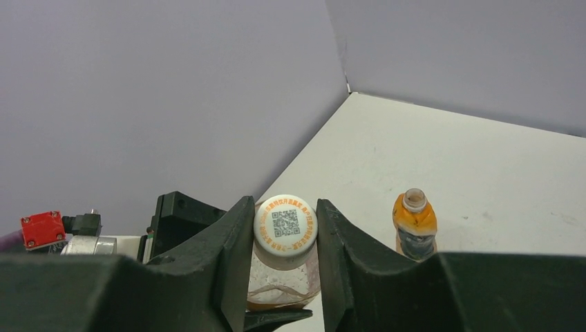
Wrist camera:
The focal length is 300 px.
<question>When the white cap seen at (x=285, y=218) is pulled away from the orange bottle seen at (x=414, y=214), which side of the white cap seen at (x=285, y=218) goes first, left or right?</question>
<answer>left</answer>
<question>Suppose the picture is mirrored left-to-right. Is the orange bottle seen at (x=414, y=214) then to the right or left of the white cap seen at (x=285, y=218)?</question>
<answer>left</answer>
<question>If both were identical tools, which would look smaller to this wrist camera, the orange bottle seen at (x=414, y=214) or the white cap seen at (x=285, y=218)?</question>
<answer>the orange bottle</answer>
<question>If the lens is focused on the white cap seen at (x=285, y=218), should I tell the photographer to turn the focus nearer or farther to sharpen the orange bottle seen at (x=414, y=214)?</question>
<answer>farther</answer>
